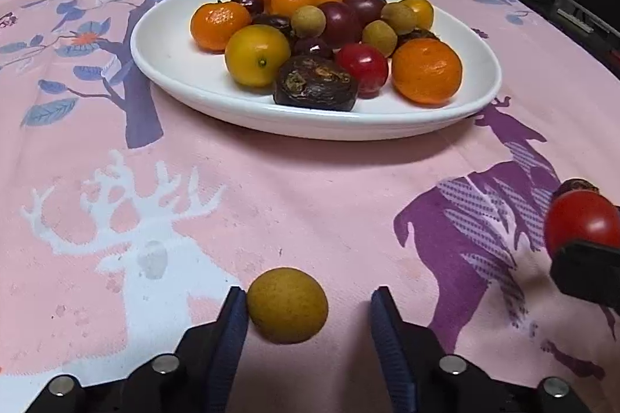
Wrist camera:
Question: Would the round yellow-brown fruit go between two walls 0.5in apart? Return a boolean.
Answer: False

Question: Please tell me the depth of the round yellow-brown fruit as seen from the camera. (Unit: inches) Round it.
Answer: About 4in.

